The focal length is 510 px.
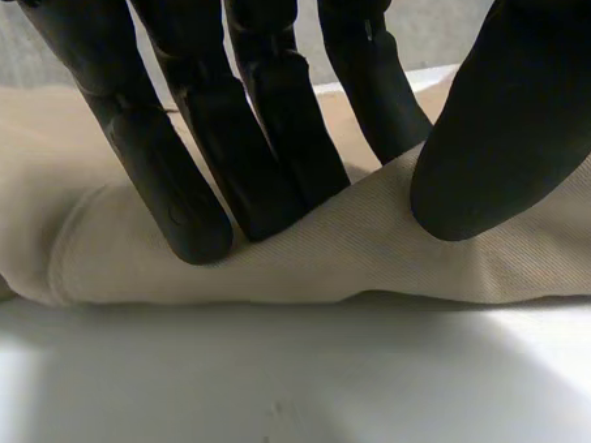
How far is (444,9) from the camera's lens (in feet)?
2.592

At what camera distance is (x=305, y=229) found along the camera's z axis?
0.156 metres

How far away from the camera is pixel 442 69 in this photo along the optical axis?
0.771 meters

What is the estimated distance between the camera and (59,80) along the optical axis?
1.884ft

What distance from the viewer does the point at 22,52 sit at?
0.553 metres

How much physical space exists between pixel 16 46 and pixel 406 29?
50.9 cm

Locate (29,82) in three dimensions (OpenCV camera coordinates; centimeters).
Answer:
(-27.5, -14.4, 56.2)

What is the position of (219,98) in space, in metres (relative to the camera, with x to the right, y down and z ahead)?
(-0.019, -0.031, 0.135)

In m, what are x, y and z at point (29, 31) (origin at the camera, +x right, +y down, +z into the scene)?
(-0.269, -0.192, 0.552)

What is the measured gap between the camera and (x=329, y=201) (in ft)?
0.513

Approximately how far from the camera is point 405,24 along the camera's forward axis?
763 millimetres

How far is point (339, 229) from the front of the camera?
0.510 ft

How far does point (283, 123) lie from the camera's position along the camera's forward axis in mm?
145
